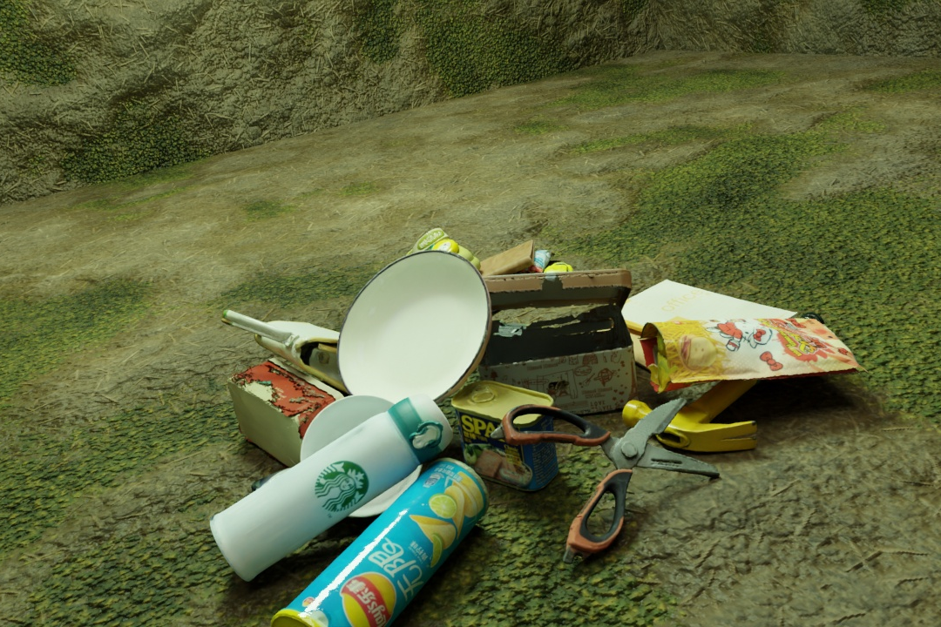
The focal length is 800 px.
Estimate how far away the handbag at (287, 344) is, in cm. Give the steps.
Edge pixels: (222, 315), (340, 373)
Actual span across the view ~ 15.7 cm
Span in pixels = sqrt((340 - 222)**2 + (373 - 315)**2) = 131 px
Depth = focal length * actual span / span in pixels = 800 * 15.7 / 131 = 95.9 cm
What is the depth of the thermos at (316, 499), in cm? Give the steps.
Edge pixels: (222, 555), (440, 411)
Actual span across the view ~ 23.8 cm
Span in pixels = sqrt((440 - 222)**2 + (555 - 411)**2) = 261 px
Depth = focal length * actual span / span in pixels = 800 * 23.8 / 261 = 73.0 cm
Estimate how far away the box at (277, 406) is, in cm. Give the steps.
Edge pixels: (230, 378), (306, 430)
Actual span across the view ~ 10.3 cm
Span in pixels = sqrt((306 - 230)**2 + (430 - 378)**2) = 92 px
Depth = focal length * actual span / span in pixels = 800 * 10.3 / 92 = 89.6 cm
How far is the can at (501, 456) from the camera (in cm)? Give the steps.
Edge pixels: (504, 383), (504, 484)
Actual span across the view ~ 10.1 cm
Span in pixels = 484 - 383 = 101 px
Depth = focal length * actual span / span in pixels = 800 * 10.1 / 101 = 80.0 cm
